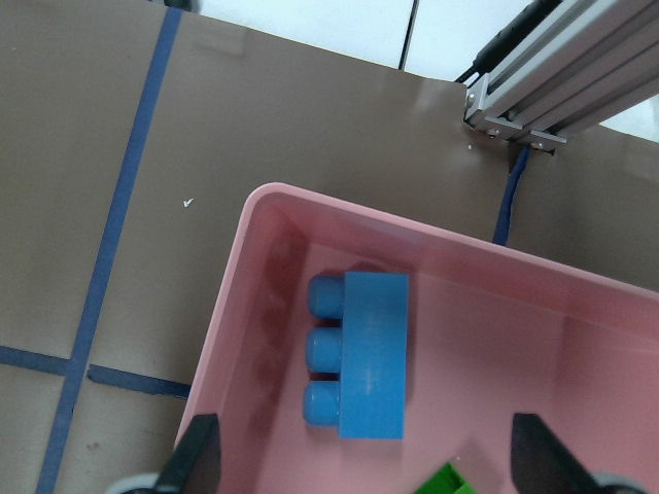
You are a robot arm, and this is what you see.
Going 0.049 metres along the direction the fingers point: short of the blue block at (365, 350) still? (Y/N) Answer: Y
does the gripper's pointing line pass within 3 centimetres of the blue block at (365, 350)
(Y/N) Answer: Y
